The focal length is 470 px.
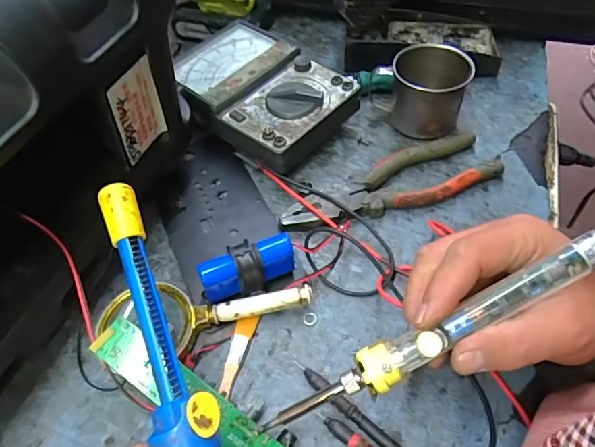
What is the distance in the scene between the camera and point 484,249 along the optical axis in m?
0.25

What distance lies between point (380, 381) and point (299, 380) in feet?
0.25

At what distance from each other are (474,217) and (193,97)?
10.42 inches

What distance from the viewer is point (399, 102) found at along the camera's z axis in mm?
438

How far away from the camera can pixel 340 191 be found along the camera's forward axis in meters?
0.39

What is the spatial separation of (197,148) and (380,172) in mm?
172

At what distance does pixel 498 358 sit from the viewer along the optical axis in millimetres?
236

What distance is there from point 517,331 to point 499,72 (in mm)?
350

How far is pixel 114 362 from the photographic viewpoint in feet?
0.92

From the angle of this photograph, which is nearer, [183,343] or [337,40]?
[183,343]

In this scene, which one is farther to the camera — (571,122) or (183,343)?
(571,122)

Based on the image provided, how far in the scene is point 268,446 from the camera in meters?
0.27

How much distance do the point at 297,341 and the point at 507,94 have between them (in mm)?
336

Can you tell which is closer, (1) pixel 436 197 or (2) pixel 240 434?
(2) pixel 240 434

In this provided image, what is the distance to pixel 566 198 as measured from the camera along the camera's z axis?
3.152 ft

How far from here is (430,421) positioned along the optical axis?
292 millimetres

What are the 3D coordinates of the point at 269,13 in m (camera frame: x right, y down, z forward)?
(-0.034, -0.252, 0.559)

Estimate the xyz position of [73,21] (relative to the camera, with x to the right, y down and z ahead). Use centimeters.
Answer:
(-11.7, -10.5, 24.3)

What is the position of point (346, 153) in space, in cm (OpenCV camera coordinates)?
(4.5, -6.5, 43.1)

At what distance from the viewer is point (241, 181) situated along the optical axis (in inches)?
16.23

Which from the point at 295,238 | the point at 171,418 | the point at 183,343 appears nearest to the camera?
the point at 171,418

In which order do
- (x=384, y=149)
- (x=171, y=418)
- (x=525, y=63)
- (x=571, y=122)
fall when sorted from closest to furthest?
(x=171, y=418) < (x=384, y=149) < (x=525, y=63) < (x=571, y=122)

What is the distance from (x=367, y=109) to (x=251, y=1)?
0.19 m
